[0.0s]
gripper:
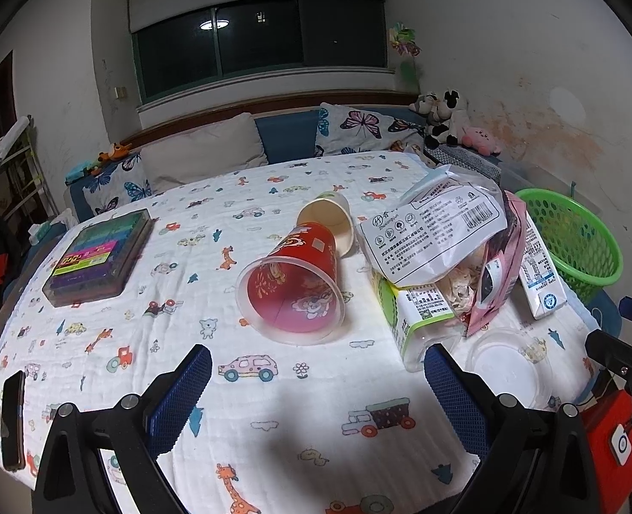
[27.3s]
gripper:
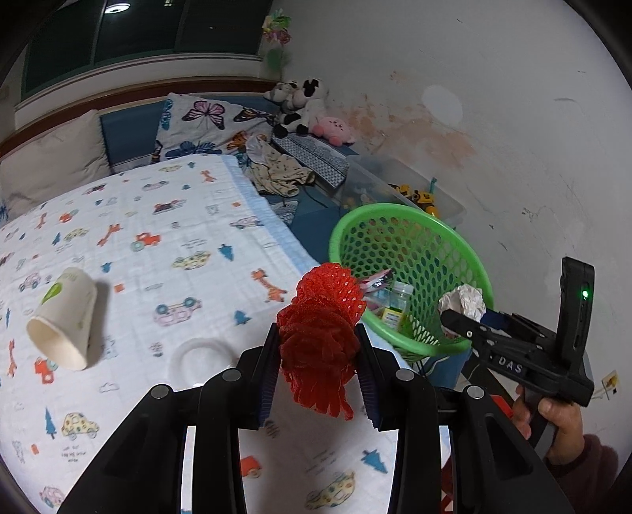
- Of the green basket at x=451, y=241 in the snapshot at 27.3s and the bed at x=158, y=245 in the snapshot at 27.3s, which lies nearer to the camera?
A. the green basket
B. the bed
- B
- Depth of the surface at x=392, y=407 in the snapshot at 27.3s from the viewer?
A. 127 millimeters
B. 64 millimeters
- B
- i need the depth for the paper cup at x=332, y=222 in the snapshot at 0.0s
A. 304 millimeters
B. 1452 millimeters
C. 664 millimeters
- A
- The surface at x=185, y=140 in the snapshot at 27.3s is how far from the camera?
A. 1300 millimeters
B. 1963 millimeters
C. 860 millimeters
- C
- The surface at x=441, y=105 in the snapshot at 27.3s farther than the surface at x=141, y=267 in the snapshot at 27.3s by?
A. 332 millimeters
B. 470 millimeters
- B
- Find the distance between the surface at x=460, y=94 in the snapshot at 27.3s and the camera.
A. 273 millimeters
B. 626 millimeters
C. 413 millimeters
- B
